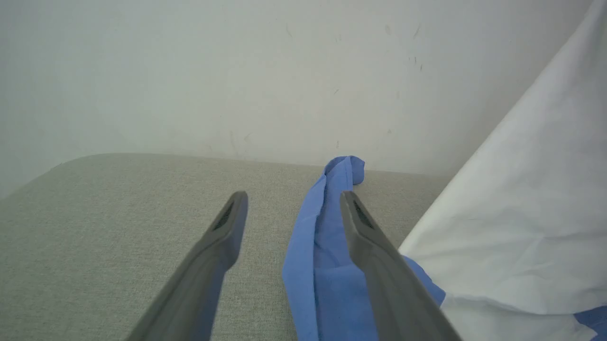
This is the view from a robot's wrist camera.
Question: At what distance from the camera does pixel x=391, y=137 appear? (in centimetres)
Answer: approx. 60 cm

Question: At what distance from the camera does pixel x=517, y=51 appear? (in centimetres)
Answer: approx. 50 cm

Question: At what distance from the camera does pixel x=404, y=299 appear? (in centimetres)
Answer: approx. 6 cm

Question: At what distance from the camera does pixel x=74, y=195 appear? (in centimetres)
Answer: approx. 30 cm

